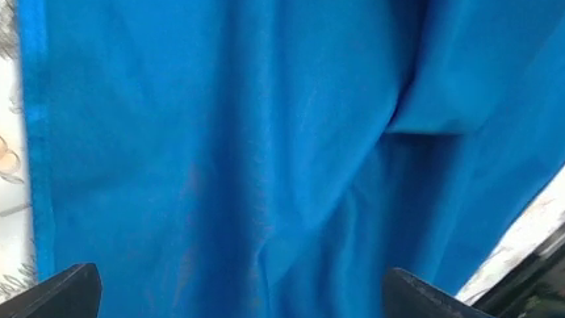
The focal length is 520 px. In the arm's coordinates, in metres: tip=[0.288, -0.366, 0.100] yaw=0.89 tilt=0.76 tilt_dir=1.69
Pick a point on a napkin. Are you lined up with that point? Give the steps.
Napkin: at (267, 158)
Going straight down, the gripper lands at: (133, 202)
Offset right in the picture: about 0.046 m
Offset up in the picture: about 0.018 m
Picture right, in the arm's axes = (cos(yaw), sin(yaw)) = (cos(0.89), sin(0.89)) = (0.629, 0.777)
Picture up, in the arm's axes = (-sin(yaw), cos(yaw)) = (-0.777, 0.629)
Move = offset right * picture right + offset up * picture up = 0.046 * (0.629, 0.777) + 0.018 * (-0.777, 0.629) = (0.015, 0.047) m
New position = tip + move = (0.288, -0.366) + (0.015, 0.047) = (0.303, -0.319) m
Length of the move = sqrt(0.015^2 + 0.047^2) = 0.049 m
Lined up (within 0.02 m)? 0.049 >= 0.02, so no
